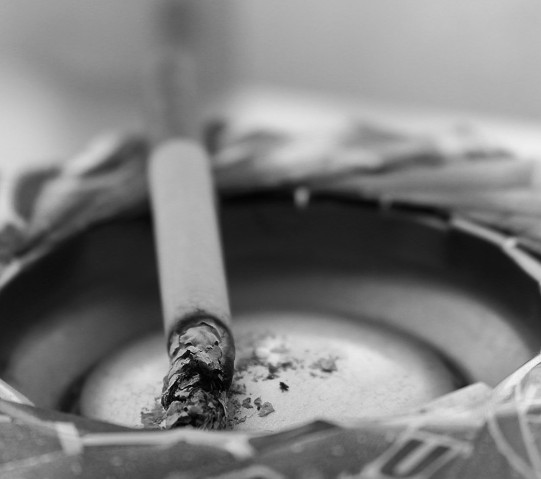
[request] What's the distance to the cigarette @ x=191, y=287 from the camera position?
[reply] I'd estimate 14.2 centimeters.
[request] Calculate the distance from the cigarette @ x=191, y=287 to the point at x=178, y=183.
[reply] 2.4 centimeters
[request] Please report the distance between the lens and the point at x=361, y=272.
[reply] Estimated at 16.2 centimeters.
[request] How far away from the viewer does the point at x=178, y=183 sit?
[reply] I'd estimate 16.1 centimeters.
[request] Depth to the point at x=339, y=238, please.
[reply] I'd say 16.6 centimeters.
